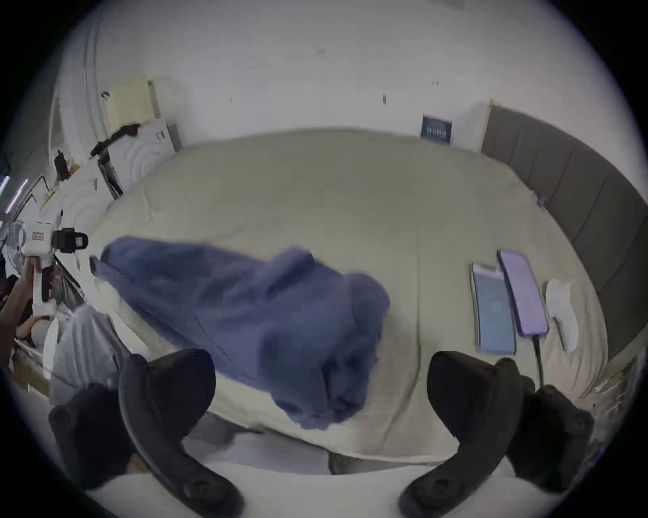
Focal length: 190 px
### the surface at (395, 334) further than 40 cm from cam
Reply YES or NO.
NO

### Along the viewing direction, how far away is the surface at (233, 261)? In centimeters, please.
The depth is 26.6 cm.

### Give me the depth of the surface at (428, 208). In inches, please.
Its depth is about 13.2 in.

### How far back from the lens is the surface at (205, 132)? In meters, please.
It's 1.072 m away.

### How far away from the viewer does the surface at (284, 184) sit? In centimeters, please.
Estimated at 41.5 cm.

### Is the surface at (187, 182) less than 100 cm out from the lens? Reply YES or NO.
YES

